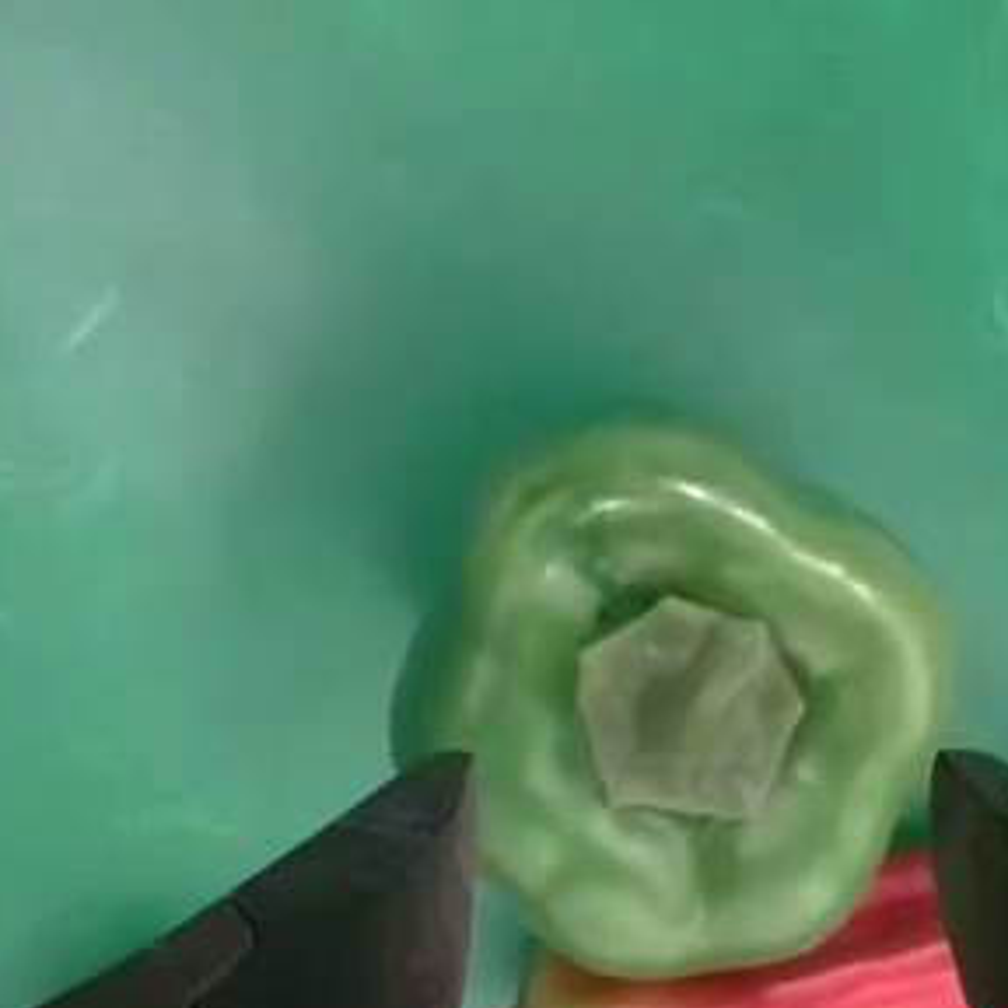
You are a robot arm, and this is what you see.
check: width of the pepper at (694, 680) < 10 centimetres? (yes/no) yes
